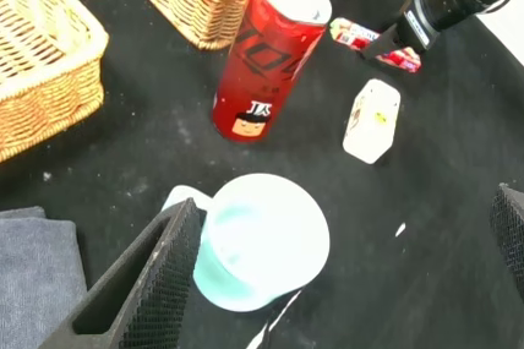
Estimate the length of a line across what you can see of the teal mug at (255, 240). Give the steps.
Real span ≈ 7.7 cm
Endpoints: (229, 182), (281, 296)
Span in pixels = √((281 − 229)² + (296 − 182)²) = 125 px
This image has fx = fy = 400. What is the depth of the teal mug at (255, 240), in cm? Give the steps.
Distance from the camera = focal length × real span / span in pixels = 400 × 7.7 / 125 = 24.6 cm
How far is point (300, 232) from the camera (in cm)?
25.5
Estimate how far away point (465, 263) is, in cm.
44.6
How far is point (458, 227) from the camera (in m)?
0.465
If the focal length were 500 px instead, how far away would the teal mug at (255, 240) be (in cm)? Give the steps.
Distance from the camera = focal length × real span / span in pixels = 500 × 7.7 / 125 = 30.8 cm
